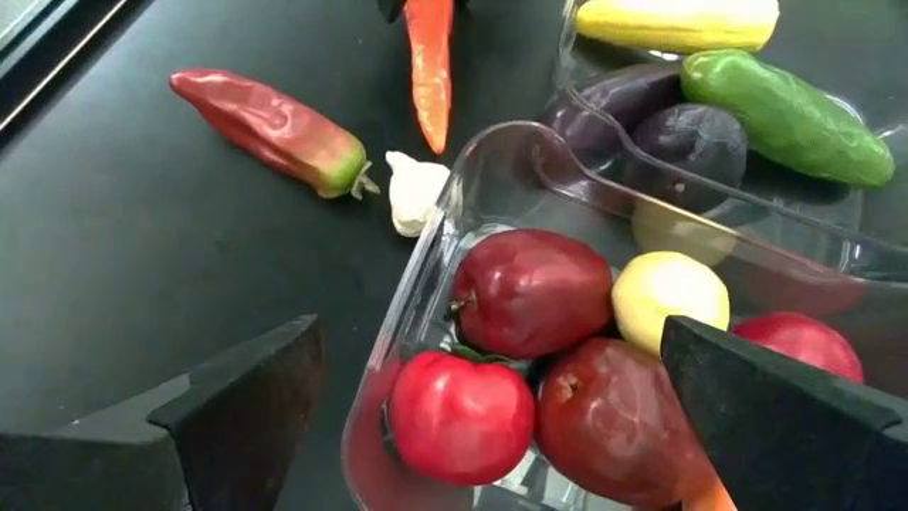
How wide is the red chili @ (291,136) where the fingers would close on it?
Answer: 41 mm
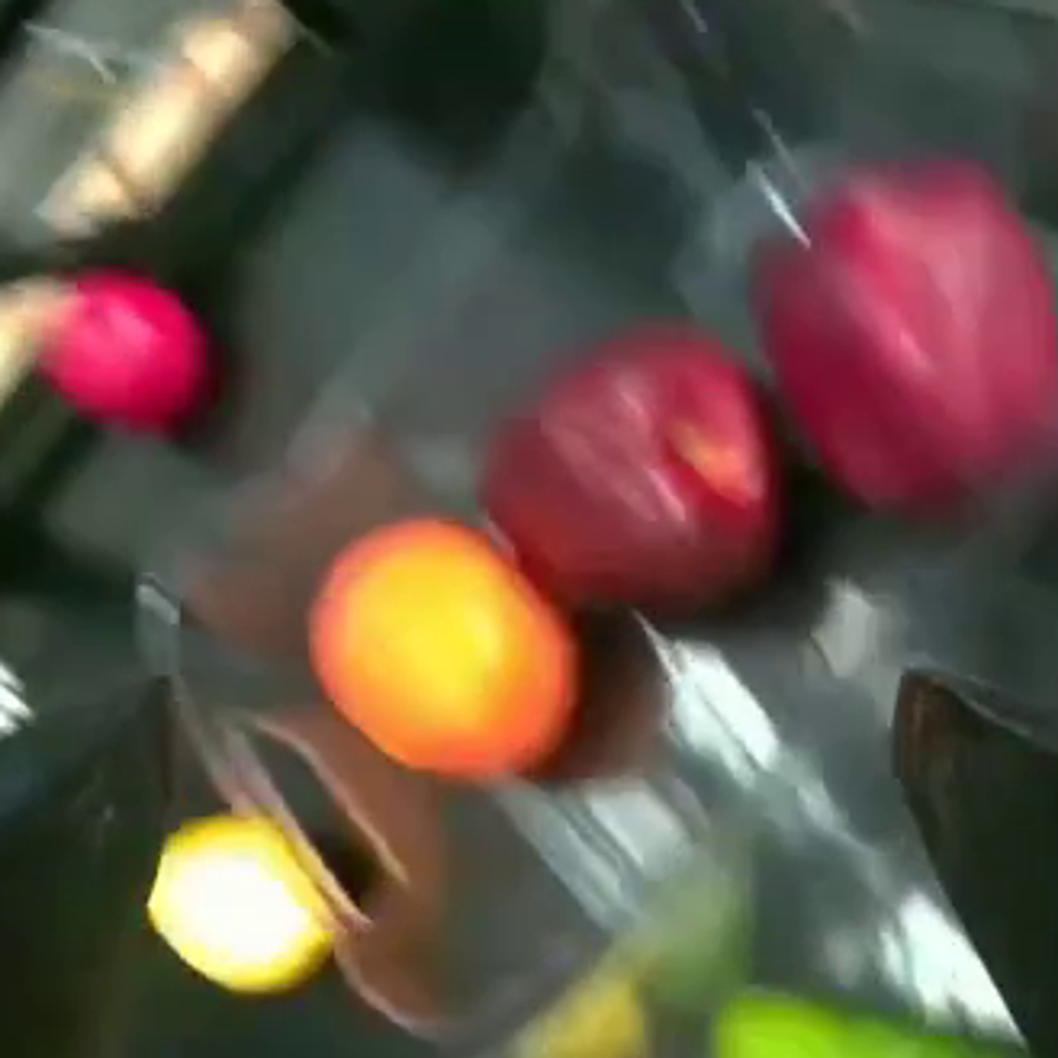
How wide is the red apple @ (635,467) where the fingers would close on it?
Answer: 76 mm
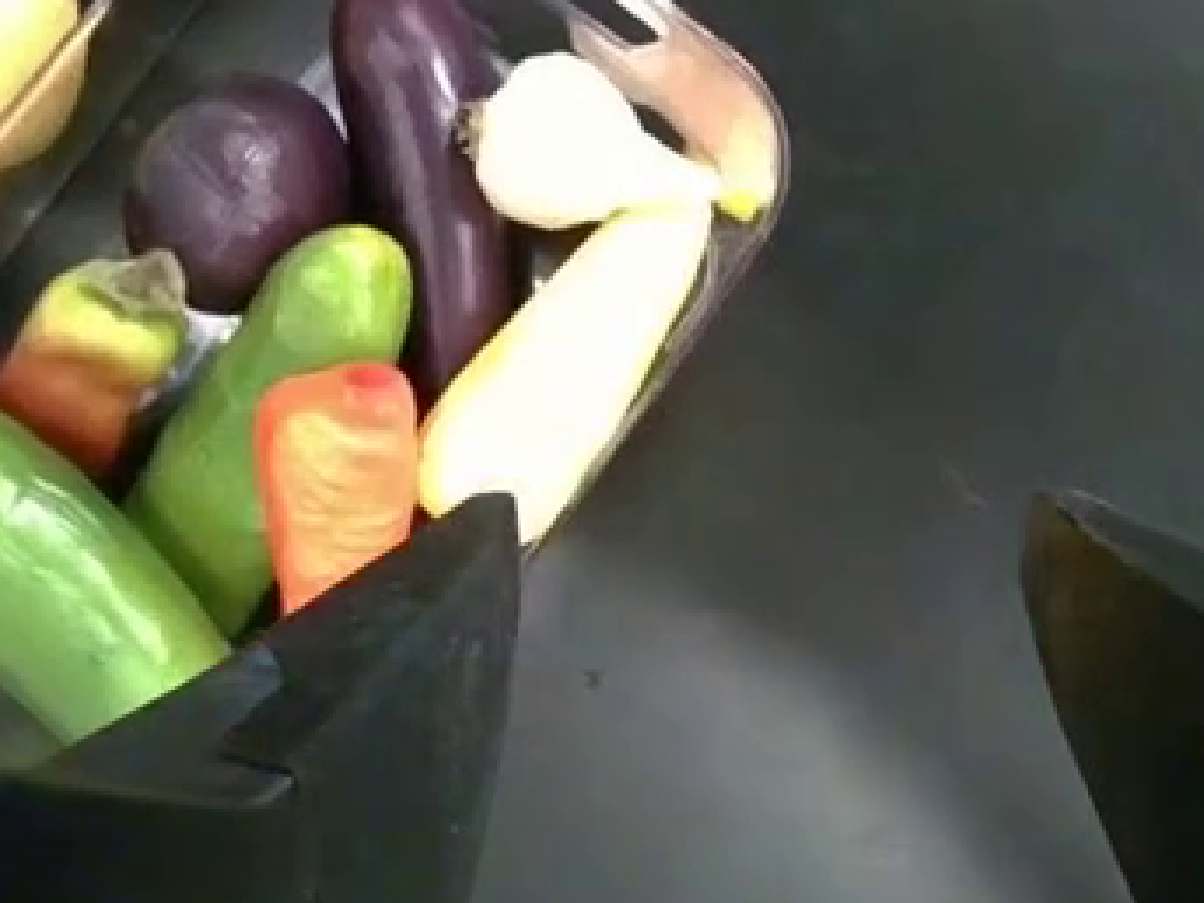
How wide is the eggplant @ (239,183) where the fingers would close on it?
Answer: 56 mm
